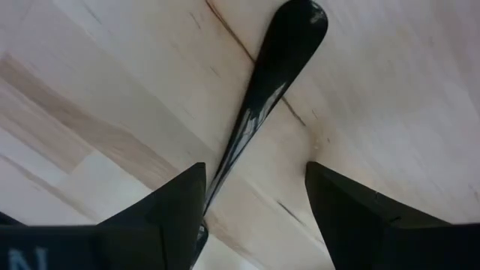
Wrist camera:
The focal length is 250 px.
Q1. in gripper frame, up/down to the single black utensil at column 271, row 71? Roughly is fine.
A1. Moving 46 mm up aligns it.

